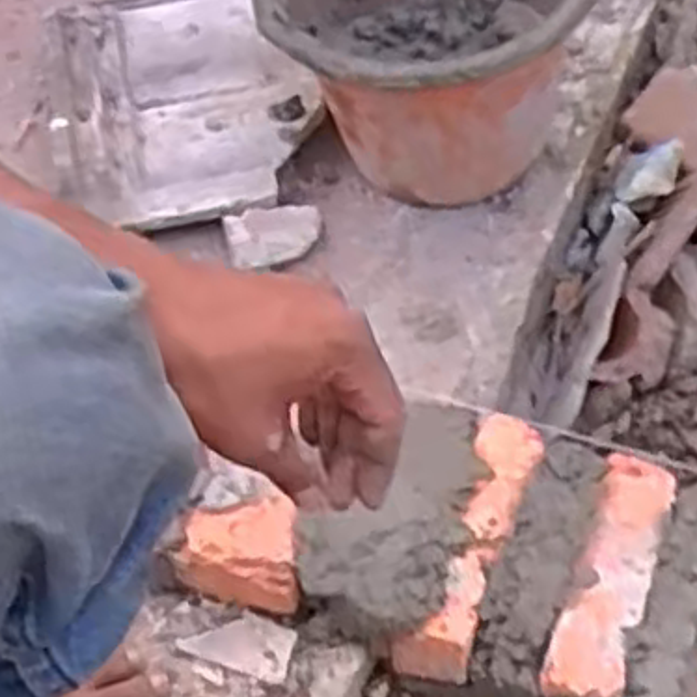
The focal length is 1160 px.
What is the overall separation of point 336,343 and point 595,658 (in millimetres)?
267

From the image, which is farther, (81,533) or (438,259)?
(438,259)

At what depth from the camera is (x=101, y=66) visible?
96.4 cm

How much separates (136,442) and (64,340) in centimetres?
3.6

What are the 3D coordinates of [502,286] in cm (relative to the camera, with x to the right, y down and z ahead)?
(11.0, -4.5, 83.0)

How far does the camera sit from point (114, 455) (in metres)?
0.288

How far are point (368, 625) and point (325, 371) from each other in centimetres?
23.9

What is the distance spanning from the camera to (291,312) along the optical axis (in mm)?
451

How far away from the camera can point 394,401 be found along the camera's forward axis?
479mm

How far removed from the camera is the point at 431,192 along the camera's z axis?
34.65 inches

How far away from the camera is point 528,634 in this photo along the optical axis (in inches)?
24.75

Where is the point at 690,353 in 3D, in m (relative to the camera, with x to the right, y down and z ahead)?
(0.262, 0.004, 0.890)

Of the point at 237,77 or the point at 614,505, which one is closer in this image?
the point at 614,505

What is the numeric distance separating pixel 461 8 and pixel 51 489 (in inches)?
28.43

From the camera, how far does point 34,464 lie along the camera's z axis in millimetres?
264

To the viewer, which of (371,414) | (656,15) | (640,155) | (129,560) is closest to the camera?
(129,560)

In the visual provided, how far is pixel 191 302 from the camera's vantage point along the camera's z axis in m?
0.442

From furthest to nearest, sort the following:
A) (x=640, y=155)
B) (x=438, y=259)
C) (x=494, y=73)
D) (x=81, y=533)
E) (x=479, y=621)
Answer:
(x=640, y=155) → (x=438, y=259) → (x=494, y=73) → (x=479, y=621) → (x=81, y=533)

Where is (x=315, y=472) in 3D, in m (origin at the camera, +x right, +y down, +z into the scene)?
(-0.014, 0.053, 0.497)

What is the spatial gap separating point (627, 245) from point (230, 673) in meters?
0.477

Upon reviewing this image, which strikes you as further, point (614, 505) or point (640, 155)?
point (640, 155)

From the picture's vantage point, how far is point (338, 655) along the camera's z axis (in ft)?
2.167

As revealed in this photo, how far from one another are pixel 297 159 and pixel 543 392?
0.864ft
